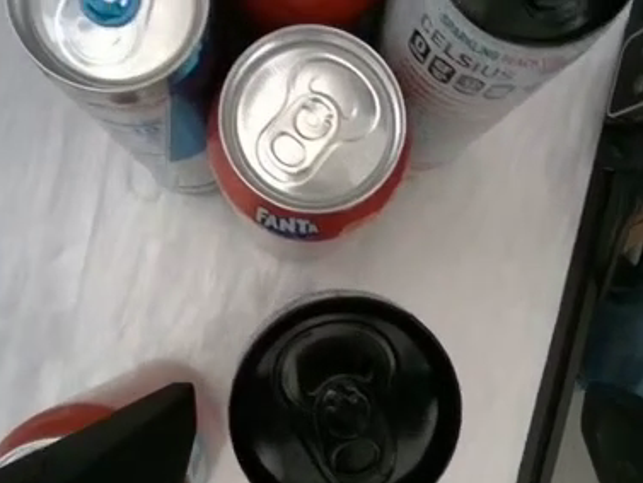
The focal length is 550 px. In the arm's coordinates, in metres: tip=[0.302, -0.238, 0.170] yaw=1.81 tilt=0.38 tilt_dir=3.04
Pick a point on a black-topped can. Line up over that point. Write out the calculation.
Black-topped can: at (347, 403)
Spot straight below the gripper: (372, 396)
Gap right in the picture: about -0.006 m
Gap up in the picture: about -0.002 m
Picture right, in the arm's axes = (cos(yaw), sin(yaw)) = (cos(1.81), sin(1.81)) = (-0.237, 0.972)
Picture up, in the arm's axes = (-sin(yaw), cos(yaw)) = (-0.972, -0.237)
Move = gap right * picture right + gap up * picture up = -0.006 * (-0.237, 0.972) + (-0.002) * (-0.972, -0.237) = (0.003, -0.005) m
New position = tip + move = (0.302, -0.238) + (0.003, -0.005) = (0.305, -0.243) m
Distance to move = sqrt(0.003^2 + (-0.005)^2) = 0.006 m
Lined up to begin with (within 0.02 m)? 0.006 < 0.02, so yes
